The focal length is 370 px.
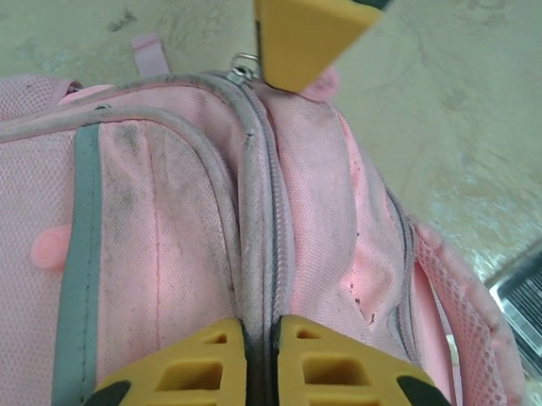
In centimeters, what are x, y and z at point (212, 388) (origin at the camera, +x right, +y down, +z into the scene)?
(-1.1, 3.6, 7.2)

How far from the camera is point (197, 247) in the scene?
0.342ft

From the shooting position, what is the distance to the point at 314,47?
9.9cm

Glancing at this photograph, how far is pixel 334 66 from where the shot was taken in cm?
32.3

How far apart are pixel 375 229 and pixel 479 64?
0.266 m

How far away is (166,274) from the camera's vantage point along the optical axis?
104 millimetres

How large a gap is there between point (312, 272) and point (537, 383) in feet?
0.682

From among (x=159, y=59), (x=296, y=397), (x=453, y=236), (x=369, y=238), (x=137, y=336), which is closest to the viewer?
(x=296, y=397)

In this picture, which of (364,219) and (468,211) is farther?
(468,211)

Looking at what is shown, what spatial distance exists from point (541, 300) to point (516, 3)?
28.1cm

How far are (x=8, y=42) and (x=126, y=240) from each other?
35.3 centimetres

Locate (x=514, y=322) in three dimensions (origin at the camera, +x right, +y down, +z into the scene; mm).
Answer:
(151, 74, 233)

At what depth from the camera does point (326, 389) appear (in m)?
0.060

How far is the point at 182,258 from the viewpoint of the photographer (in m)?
0.105

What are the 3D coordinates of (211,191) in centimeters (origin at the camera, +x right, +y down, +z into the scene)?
(-1.7, -0.3, 10.6)

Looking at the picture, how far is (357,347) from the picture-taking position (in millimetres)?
73

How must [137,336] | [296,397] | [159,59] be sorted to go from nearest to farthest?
[296,397], [137,336], [159,59]

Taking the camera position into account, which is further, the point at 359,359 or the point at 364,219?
the point at 364,219

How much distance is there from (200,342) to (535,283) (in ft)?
0.819

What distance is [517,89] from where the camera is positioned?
0.313 m

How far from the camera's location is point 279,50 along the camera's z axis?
10.3cm

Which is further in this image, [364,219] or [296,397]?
[364,219]

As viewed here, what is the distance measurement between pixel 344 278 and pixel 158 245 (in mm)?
60
